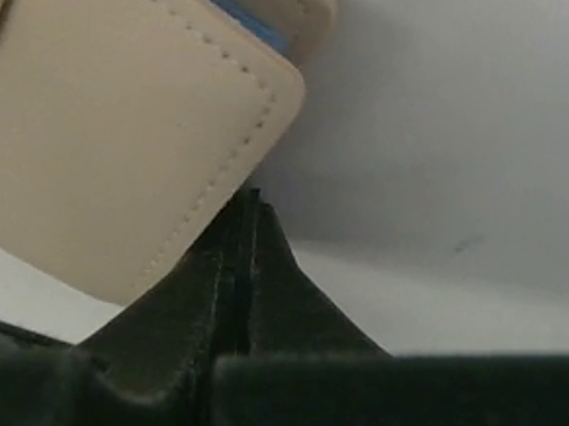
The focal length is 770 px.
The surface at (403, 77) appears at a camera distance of 124 mm.
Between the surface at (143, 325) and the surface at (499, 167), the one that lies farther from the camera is the surface at (499, 167).
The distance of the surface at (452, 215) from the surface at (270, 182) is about 34 mm.
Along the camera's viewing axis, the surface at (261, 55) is 97 mm out.
